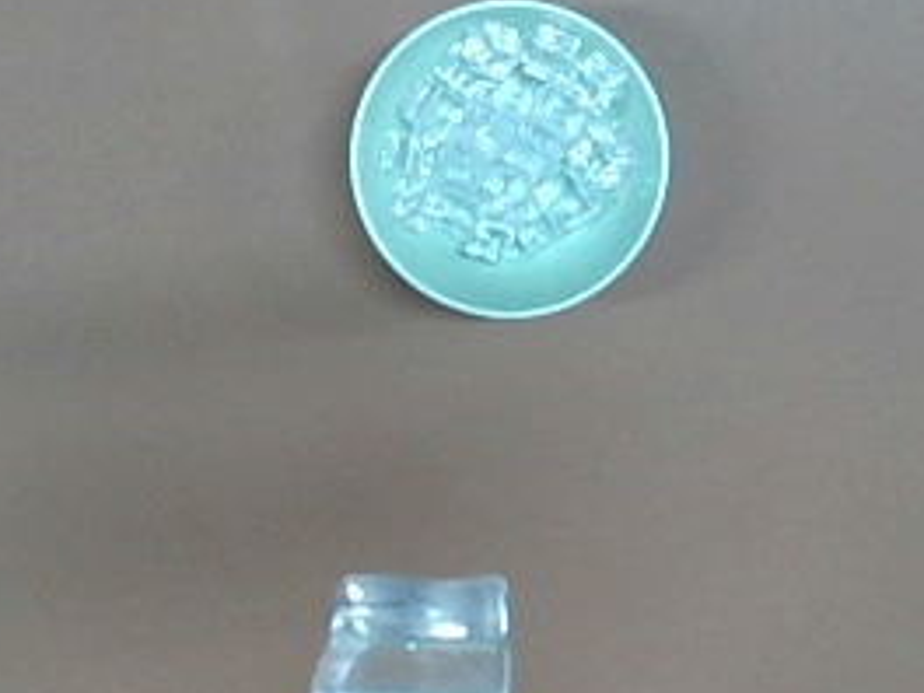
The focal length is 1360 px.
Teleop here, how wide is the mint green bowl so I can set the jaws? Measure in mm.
roughly 136mm
